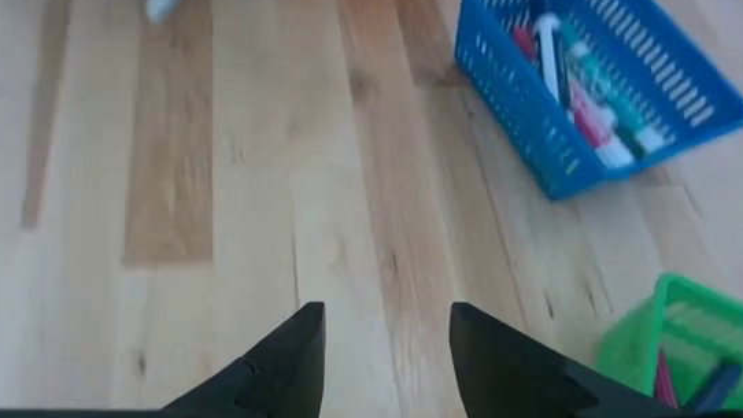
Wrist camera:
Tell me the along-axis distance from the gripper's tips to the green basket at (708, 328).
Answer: 0.085 metres
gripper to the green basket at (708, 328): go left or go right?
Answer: right
